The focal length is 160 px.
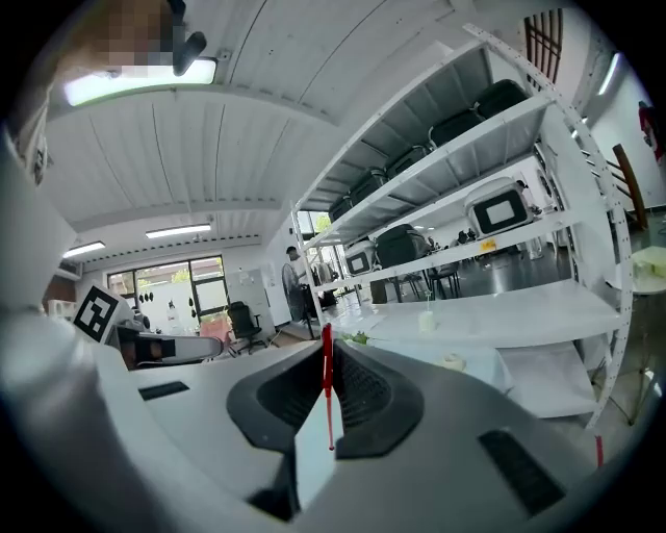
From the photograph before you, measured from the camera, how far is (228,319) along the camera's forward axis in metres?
3.103

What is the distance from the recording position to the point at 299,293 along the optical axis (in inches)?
83.08

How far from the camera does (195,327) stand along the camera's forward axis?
3.108 metres

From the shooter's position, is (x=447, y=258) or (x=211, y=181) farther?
(x=211, y=181)

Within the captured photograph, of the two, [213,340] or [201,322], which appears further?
[201,322]

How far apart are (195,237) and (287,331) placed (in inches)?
129.32

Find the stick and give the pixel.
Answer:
[328, 387]

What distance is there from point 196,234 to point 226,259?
1.047 metres

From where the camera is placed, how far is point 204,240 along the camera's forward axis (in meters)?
3.567

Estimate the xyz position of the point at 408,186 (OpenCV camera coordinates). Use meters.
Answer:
(0.425, -0.437, 0.792)

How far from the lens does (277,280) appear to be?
4235mm

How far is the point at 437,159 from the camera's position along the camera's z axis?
52.0 centimetres

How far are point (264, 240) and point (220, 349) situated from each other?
4.720 m

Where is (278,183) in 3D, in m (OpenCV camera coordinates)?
(-0.984, -1.424, 2.537)

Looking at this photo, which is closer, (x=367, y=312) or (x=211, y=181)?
(x=367, y=312)

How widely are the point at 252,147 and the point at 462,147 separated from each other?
2.224 m

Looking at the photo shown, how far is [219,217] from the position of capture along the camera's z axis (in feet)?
9.375

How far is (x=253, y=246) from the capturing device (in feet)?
14.345
